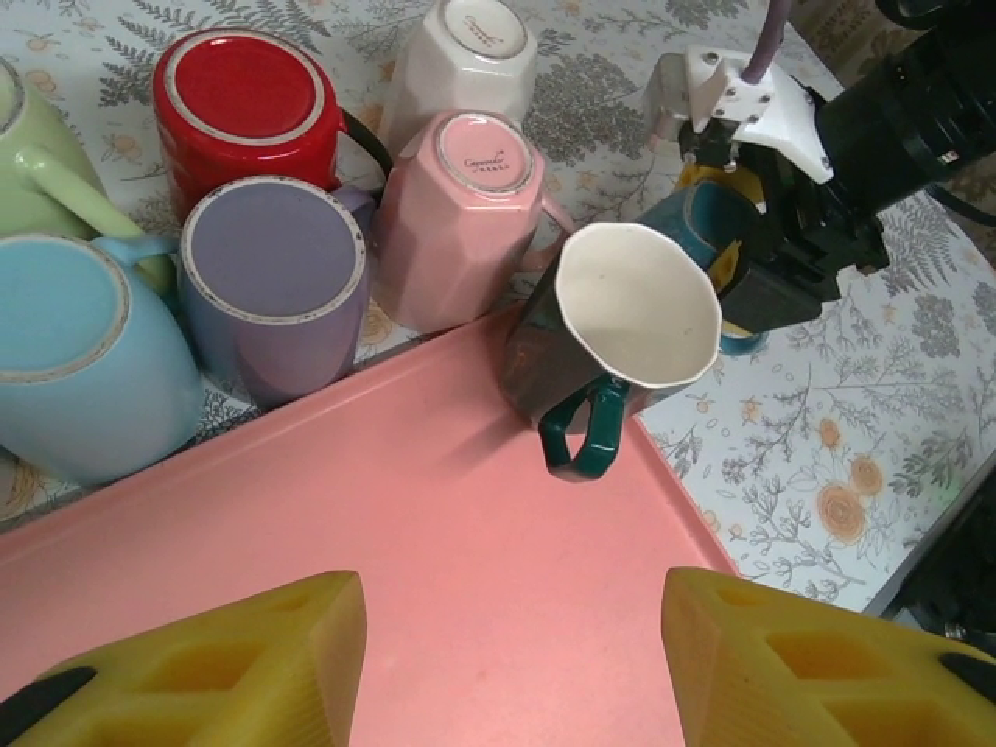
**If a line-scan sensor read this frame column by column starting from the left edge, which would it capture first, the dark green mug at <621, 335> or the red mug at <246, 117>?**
the red mug

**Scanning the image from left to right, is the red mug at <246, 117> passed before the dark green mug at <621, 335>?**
yes

